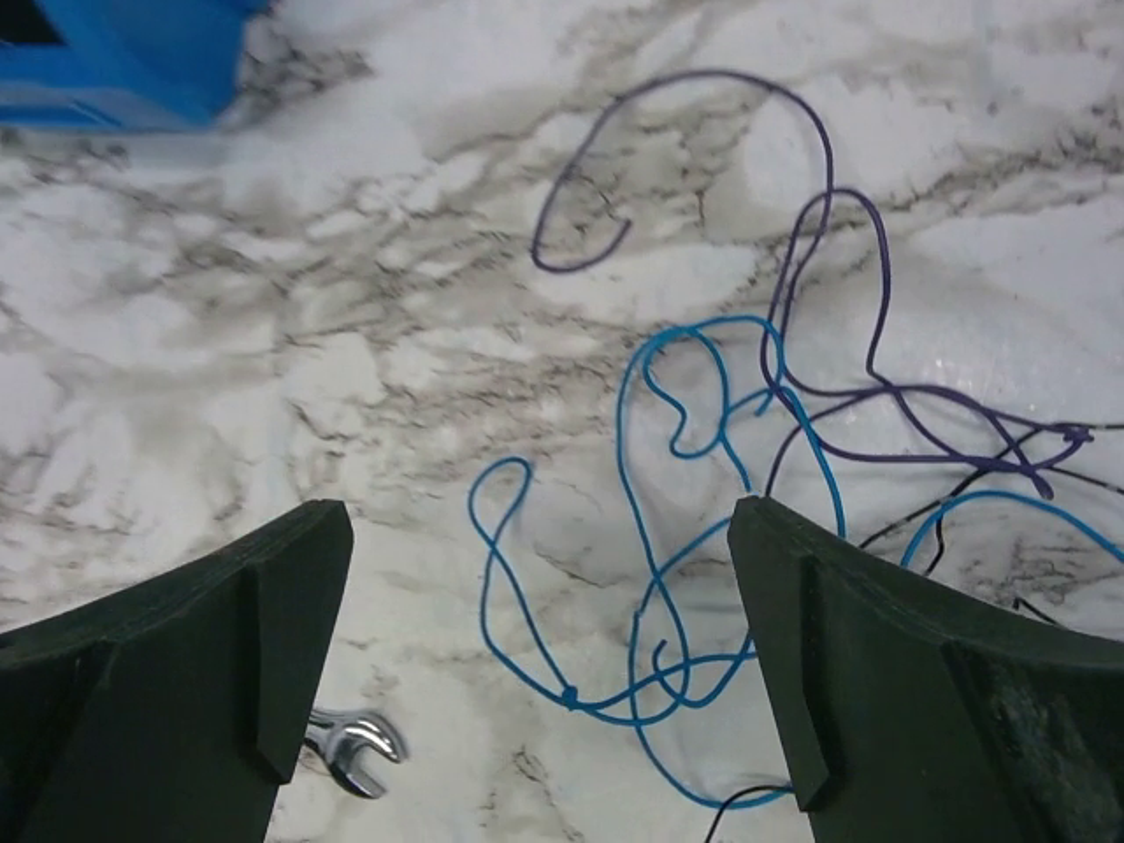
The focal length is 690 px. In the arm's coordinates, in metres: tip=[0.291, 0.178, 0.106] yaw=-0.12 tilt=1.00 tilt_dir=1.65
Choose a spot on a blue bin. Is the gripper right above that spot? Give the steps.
Blue bin: at (111, 65)
Where the gripper would land: (625, 506)
Error right in the picture ≈ -0.151 m
Error up in the picture ≈ 0.144 m
Picture right, in the arm's axes = (cos(yaw), sin(yaw)) = (cos(-0.12), sin(-0.12)) = (0.993, -0.120)
Picture up, in the arm's axes = (-sin(yaw), cos(yaw)) = (0.120, 0.993)
Move = error right * picture right + error up * picture up = -0.151 * (0.993, -0.120) + 0.144 * (0.120, 0.993) = (-0.133, 0.161) m
New position = tip + move = (0.291, 0.178) + (-0.133, 0.161) = (0.158, 0.339) m
Length of the move = sqrt((-0.133)^2 + 0.161^2) = 0.209 m
Lined up (within 0.02 m)? 0.209 >= 0.02, so no
